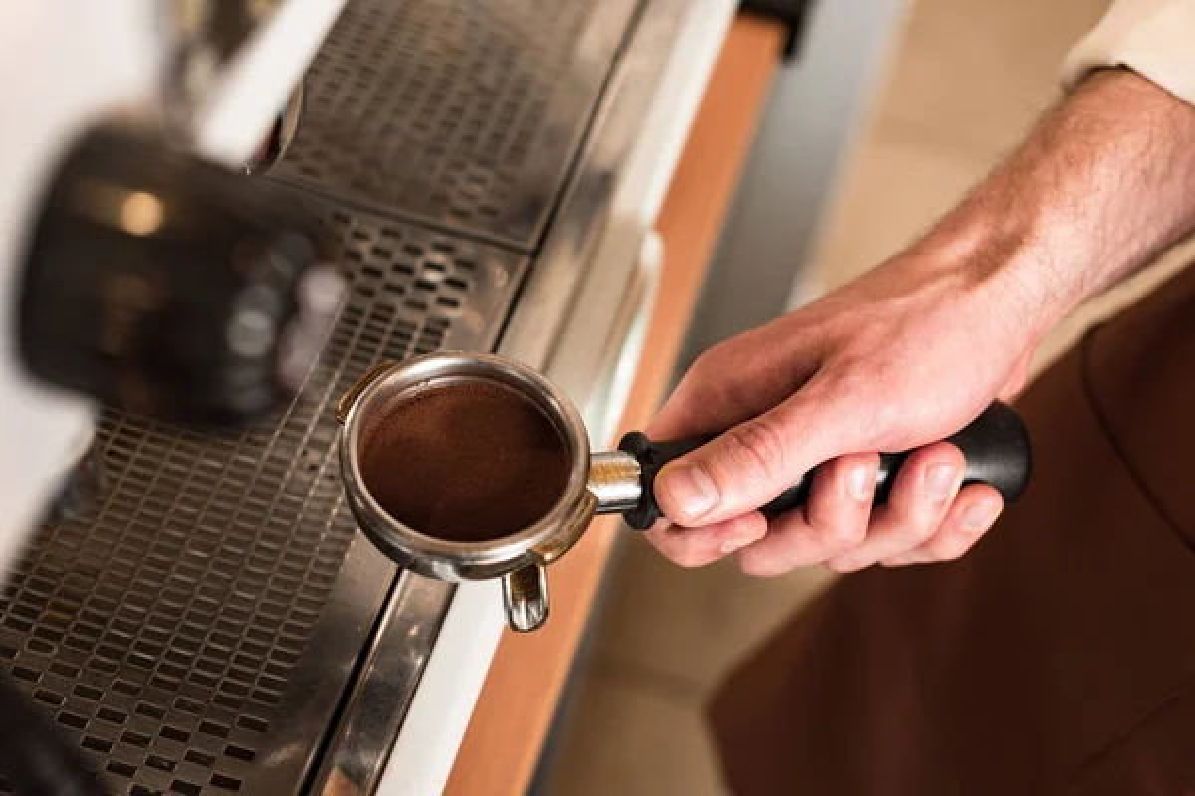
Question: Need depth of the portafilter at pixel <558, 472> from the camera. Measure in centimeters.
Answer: 55.1 centimeters

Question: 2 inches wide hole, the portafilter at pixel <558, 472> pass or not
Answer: No

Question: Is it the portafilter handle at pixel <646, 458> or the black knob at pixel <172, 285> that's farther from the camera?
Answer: The portafilter handle

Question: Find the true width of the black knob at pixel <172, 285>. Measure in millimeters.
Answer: 63 millimeters

